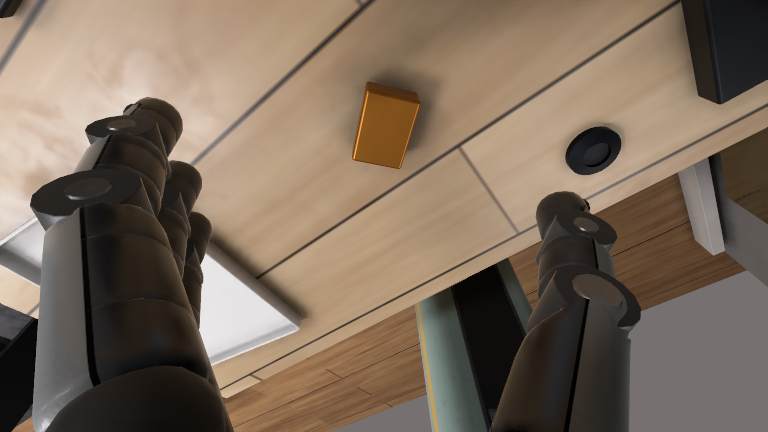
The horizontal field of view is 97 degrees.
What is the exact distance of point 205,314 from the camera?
1.047 ft

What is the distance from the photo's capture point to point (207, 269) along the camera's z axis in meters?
0.284

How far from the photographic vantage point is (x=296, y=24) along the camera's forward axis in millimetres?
182

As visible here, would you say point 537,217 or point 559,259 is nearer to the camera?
point 559,259

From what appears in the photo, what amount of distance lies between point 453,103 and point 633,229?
1412mm

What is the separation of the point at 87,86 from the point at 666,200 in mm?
1555

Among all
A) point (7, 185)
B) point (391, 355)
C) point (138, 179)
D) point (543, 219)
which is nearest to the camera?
point (138, 179)

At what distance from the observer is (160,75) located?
194 mm

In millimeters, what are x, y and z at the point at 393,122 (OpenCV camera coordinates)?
(6, -54, 198)

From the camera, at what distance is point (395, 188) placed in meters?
0.247

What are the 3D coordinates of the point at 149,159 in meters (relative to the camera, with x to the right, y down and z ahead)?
(-0.058, -0.014, 0.085)

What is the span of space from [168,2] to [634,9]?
0.245 meters

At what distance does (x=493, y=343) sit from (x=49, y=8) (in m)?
0.643

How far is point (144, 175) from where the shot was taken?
0.259 feet

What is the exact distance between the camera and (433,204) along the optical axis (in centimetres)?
25.7

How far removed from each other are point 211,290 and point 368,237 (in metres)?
0.149

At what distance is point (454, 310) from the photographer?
2.104 ft

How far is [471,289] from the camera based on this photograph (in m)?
0.690

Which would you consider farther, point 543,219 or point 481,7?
point 481,7

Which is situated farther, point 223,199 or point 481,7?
point 223,199

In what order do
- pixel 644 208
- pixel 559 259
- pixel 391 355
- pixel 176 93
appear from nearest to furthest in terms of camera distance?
pixel 559 259
pixel 176 93
pixel 644 208
pixel 391 355

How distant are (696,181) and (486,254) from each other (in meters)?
1.184

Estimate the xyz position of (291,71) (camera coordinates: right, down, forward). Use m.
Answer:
(-0.053, -0.083, 0.196)
